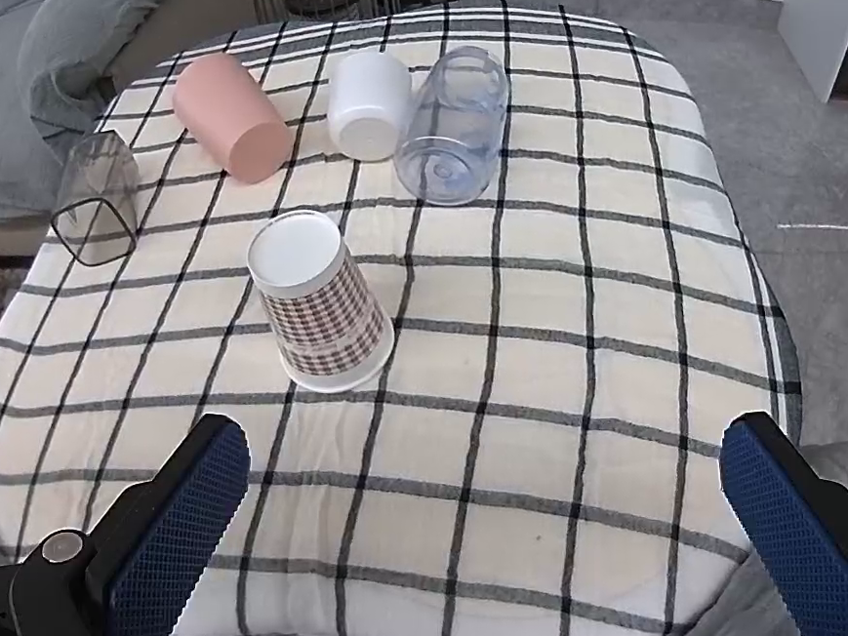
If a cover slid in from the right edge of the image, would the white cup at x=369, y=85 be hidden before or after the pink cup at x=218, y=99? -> before
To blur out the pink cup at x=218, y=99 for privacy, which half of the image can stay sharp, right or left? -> right
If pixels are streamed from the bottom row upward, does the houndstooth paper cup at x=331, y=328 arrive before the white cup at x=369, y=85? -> yes
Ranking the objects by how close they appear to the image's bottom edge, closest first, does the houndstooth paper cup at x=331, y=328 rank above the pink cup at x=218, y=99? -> yes
